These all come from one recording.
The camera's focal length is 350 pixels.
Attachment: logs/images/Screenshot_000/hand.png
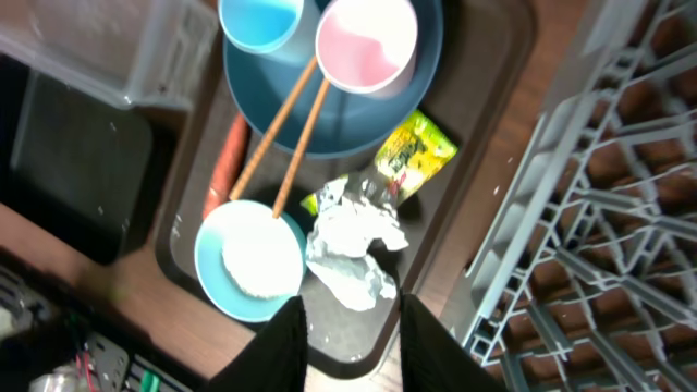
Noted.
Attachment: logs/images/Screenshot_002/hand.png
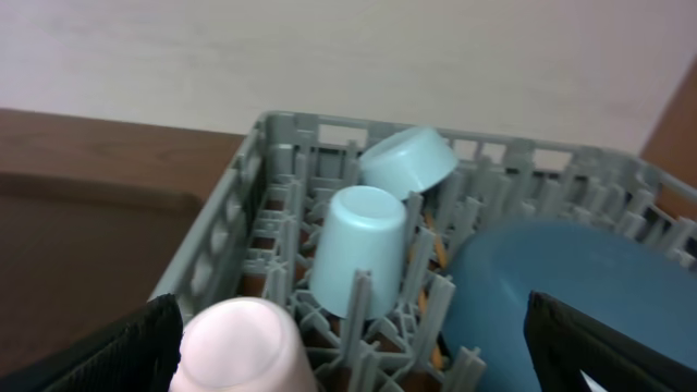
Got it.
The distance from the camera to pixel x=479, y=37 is 53.3 cm.
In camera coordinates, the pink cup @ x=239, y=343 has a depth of 15.7 cm.
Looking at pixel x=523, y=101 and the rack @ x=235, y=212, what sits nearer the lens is the rack @ x=235, y=212.
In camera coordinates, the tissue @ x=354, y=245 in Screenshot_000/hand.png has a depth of 32.5 cm.
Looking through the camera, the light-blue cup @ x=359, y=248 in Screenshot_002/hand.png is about 24.3 cm away.
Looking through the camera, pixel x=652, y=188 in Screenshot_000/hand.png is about 27.4 cm away.
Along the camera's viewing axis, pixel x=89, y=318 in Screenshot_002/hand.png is 27.0 cm out.
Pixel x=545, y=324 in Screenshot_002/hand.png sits 8.4 cm from the camera.
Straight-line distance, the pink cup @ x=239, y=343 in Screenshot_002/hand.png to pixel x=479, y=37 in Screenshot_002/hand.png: 54.5 cm.
